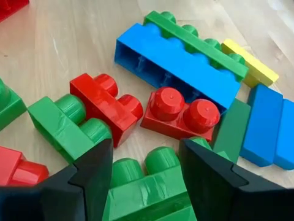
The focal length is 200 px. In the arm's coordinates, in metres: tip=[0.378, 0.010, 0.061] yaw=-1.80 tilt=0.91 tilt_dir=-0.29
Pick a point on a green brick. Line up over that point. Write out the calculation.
Green brick: pixel (145, 181)
Spot straight below the gripper: (137, 168)
Offset right in the picture: about 0.004 m
Offset up in the picture: about -0.010 m
Picture right, in the arm's axes = (cos(yaw), sin(yaw)) = (cos(-1.80), sin(-1.80)) = (-0.227, -0.974)
Picture up, in the arm's axes = (-sin(yaw), cos(yaw)) = (0.974, -0.227)
Move = offset right * picture right + offset up * picture up = 0.004 * (-0.227, -0.974) + (-0.010) * (0.974, -0.227) = (-0.011, -0.002) m
Target = tip + move = (0.378, 0.010) + (-0.011, -0.002) = (0.367, 0.008) m
Distance to move = sqrt((-0.011)^2 + (-0.002)^2) = 0.011 m
Lined up before moving (within 0.02 m)? 0.011 < 0.02, so yes
